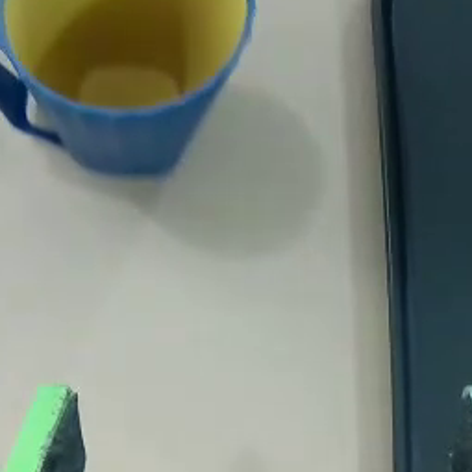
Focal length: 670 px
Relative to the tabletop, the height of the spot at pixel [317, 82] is 0.000 meters.
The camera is 0.301 meters above the tabletop.
